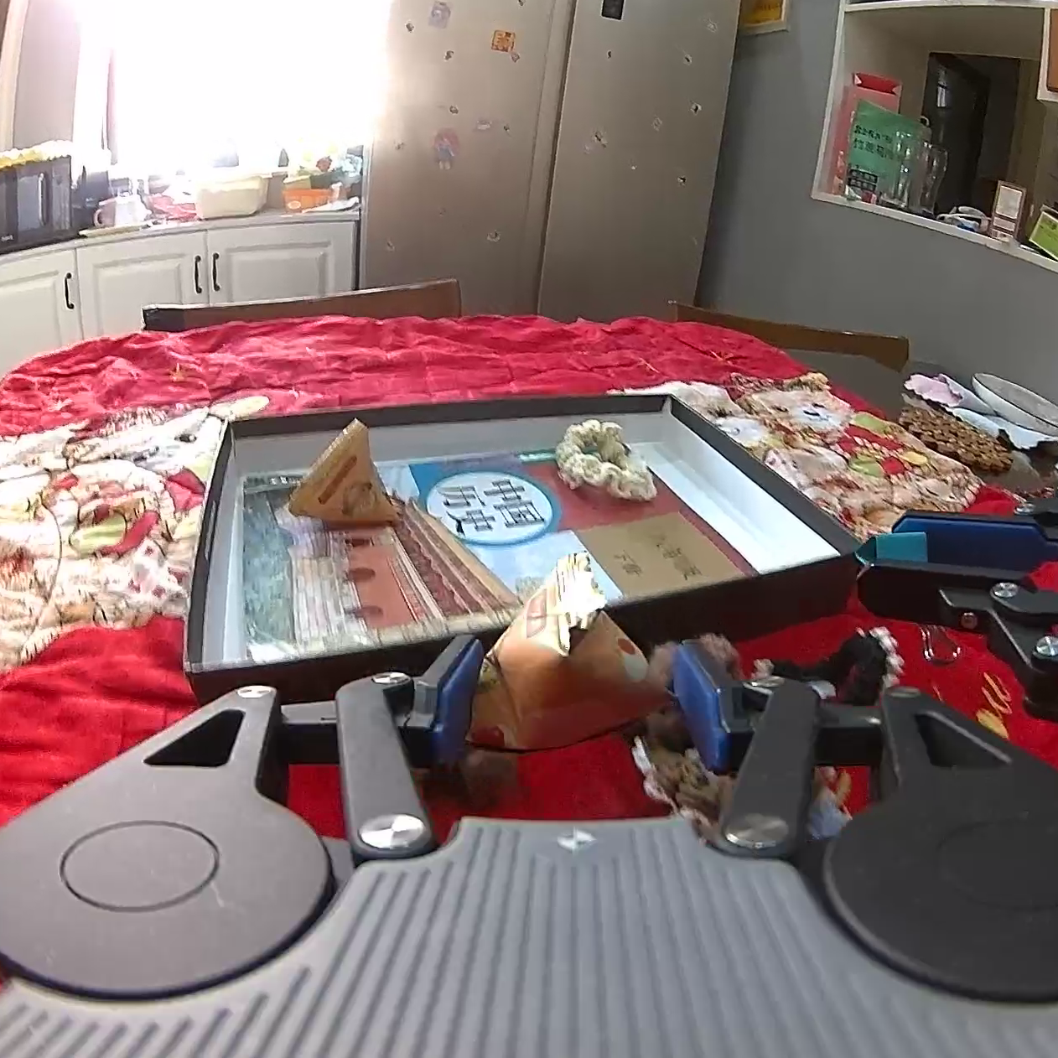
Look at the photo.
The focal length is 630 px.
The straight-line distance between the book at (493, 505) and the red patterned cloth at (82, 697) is 0.25 m.
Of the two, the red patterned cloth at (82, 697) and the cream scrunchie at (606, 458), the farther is the cream scrunchie.
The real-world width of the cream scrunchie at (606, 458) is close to 0.06 m.
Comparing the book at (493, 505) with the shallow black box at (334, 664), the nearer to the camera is the shallow black box.
